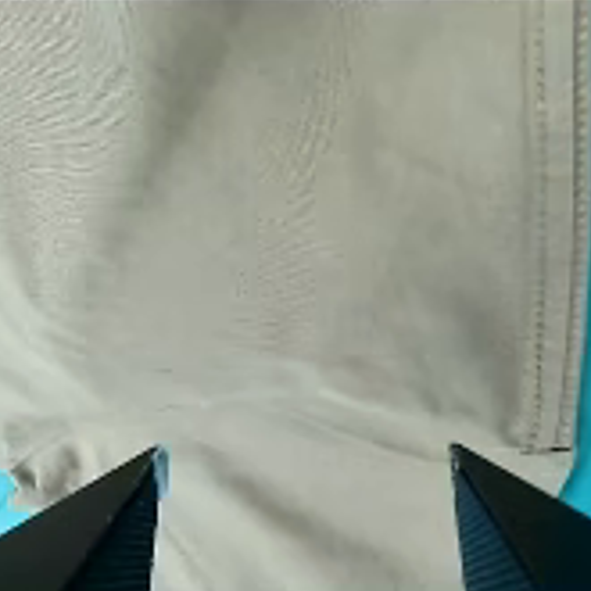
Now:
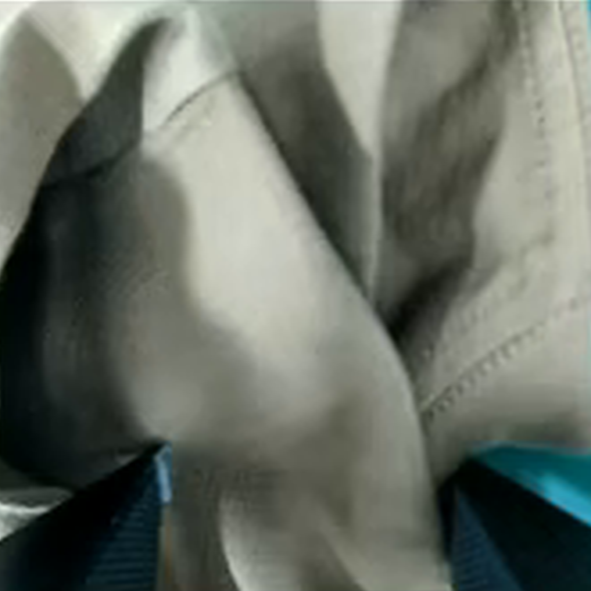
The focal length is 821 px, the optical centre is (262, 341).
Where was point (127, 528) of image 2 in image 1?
on the gripper
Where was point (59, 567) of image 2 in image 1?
on the gripper
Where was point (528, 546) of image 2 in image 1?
on the gripper
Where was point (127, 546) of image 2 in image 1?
on the gripper
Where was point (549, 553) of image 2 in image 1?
on the gripper
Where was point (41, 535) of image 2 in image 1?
on the gripper
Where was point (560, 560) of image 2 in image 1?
on the gripper
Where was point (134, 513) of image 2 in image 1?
on the gripper
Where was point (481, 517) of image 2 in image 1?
on the gripper
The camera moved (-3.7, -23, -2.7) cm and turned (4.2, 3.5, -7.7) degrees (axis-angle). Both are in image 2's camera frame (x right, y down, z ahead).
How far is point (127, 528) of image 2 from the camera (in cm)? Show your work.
Same point in image 1: it moves with the camera, so can't triangulate
Depth by eye ≈ 12.7 cm
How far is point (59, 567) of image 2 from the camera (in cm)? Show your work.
Same point in image 1: it moves with the camera, so can't triangulate
Depth by eye ≈ 11.0 cm
